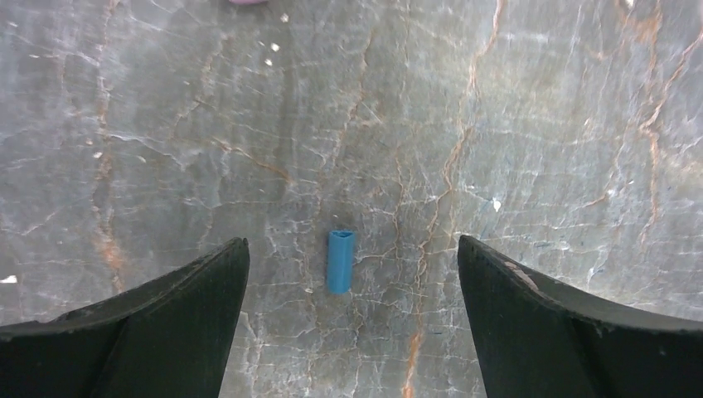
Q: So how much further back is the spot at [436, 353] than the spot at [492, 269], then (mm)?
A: I'd say 87 mm.
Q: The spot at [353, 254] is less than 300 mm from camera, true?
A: yes
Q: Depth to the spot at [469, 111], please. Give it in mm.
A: Approximately 172 mm.
